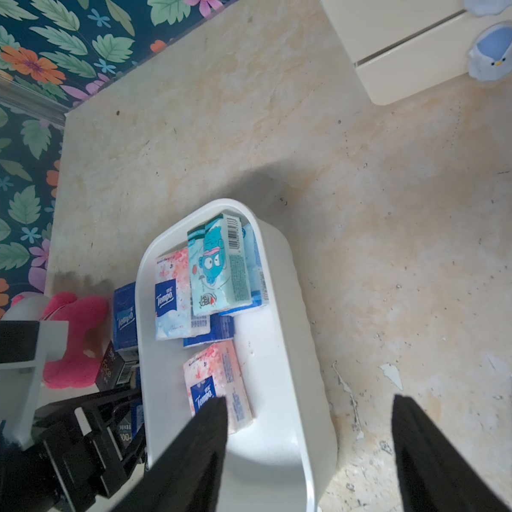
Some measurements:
Question: Range to the light blue cartoon packet near 219,266? Roughly is fine.
Answer: 235 millimetres

Question: side-to-side offset of the light blue cartoon packet near 219,266 from fingertips
Roughly is fine.
Answer: left: 65 millimetres

